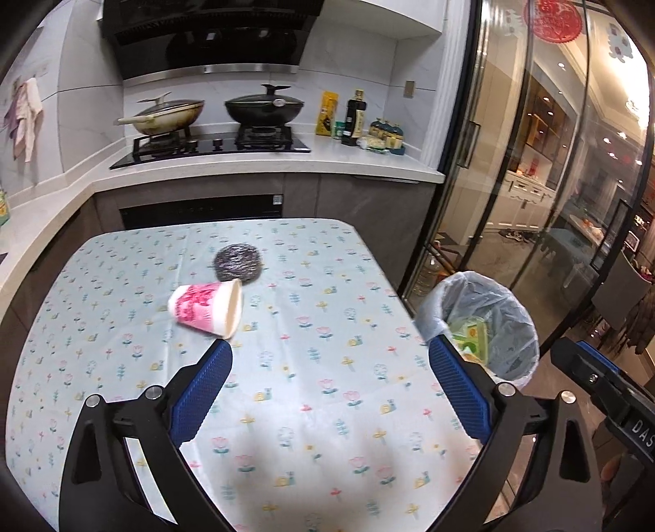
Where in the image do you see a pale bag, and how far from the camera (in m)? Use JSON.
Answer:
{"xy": [489, 327], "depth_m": 0.470}

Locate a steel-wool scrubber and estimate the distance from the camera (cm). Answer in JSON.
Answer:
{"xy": [238, 262], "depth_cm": 35.6}

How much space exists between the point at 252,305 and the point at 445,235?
99.4 centimetres

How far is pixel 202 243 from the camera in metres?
0.44

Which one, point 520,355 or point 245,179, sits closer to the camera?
point 520,355

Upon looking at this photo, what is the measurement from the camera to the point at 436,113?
2.788 ft

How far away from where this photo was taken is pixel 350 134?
100.3cm

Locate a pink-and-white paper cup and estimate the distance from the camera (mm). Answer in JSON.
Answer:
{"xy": [207, 308], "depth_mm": 270}

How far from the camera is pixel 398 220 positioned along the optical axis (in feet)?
3.33

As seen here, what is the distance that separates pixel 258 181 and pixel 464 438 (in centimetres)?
80.4

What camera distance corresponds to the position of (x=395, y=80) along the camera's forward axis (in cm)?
106.5

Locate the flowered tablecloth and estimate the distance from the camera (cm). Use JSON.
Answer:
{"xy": [311, 368], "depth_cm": 27.6}

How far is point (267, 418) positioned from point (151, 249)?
393mm

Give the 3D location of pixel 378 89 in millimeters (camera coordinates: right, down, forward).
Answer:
(281, -986, 1136)

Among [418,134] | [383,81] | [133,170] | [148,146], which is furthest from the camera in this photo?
[383,81]

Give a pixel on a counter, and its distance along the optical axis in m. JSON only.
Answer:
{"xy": [262, 164], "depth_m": 0.705}

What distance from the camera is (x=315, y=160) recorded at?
2.476 feet

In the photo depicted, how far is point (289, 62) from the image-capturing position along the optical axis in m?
0.89

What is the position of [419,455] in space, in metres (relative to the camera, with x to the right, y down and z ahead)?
(0.095, 0.199, 0.197)

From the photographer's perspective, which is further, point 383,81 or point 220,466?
point 383,81

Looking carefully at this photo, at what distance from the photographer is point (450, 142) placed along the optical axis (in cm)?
86.7

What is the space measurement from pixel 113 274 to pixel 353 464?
0.48m
